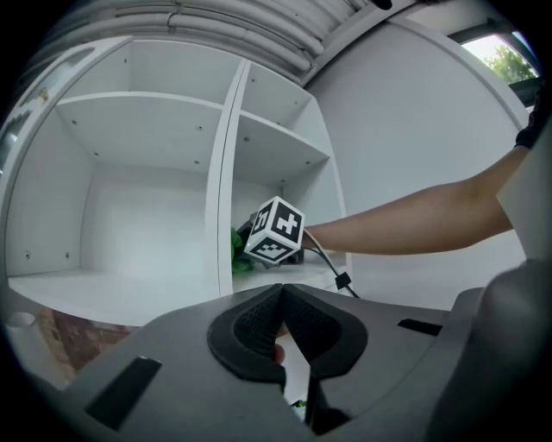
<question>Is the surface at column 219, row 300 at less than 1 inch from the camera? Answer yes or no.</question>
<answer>no</answer>
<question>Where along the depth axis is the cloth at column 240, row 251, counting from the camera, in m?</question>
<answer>It's 0.272 metres away.</answer>
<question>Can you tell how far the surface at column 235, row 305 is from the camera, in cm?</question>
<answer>Roughly 7.1 centimetres.</answer>
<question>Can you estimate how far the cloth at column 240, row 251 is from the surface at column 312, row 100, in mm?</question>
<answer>The distance is about 615 millimetres.</answer>
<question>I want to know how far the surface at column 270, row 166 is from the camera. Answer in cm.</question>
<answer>37.6 centimetres, roughly.</answer>
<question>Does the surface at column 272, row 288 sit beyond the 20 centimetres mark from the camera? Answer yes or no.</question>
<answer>no</answer>
